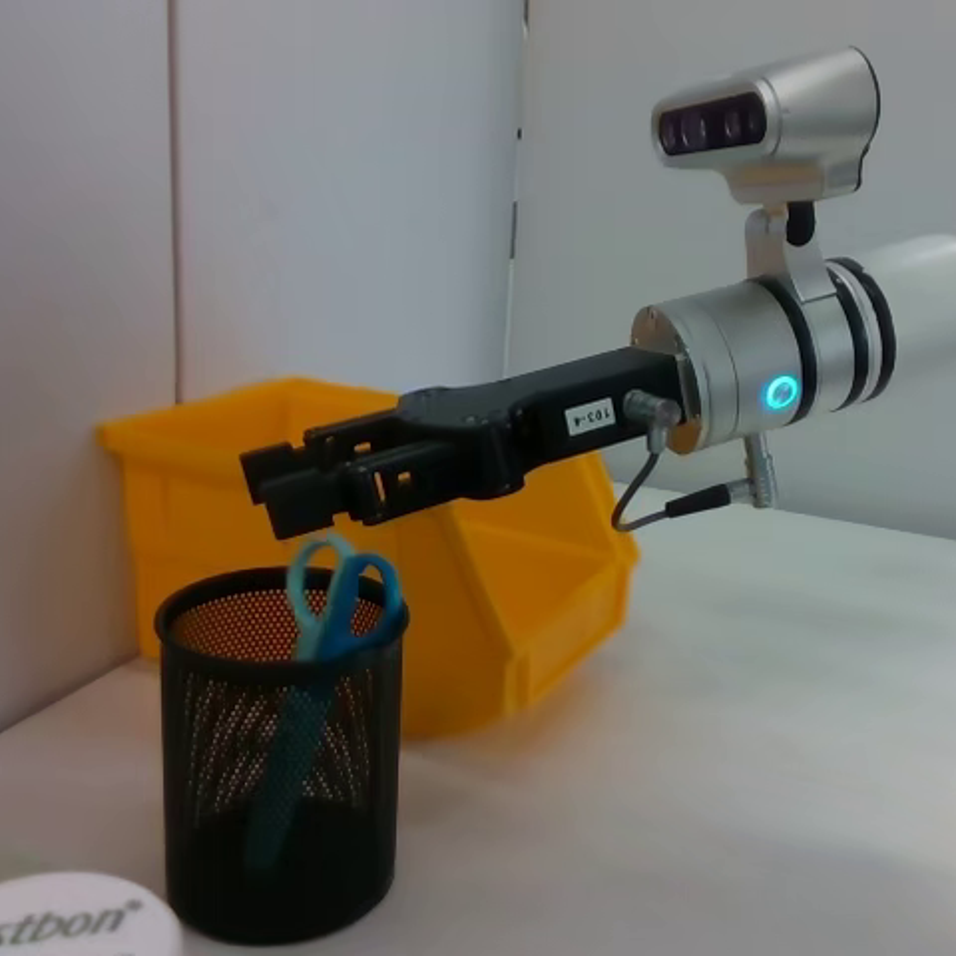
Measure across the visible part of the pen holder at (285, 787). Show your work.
Real size ~ 7.6 cm
Opposite edges: (162, 745), (399, 736)
Size in the image = sqrt((399 - 162)**2 + (745 - 736)**2) = 237 px
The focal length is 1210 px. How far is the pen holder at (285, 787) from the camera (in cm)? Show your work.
Depth = focal length * real size / size in the image = 1210 * 7.6 / 237 = 38.8 cm
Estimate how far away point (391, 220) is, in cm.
76.8
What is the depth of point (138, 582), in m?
0.581
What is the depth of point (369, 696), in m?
0.400
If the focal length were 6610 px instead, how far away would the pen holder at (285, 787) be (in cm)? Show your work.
Depth = focal length * real size / size in the image = 6610 * 7.6 / 237 = 212.0 cm
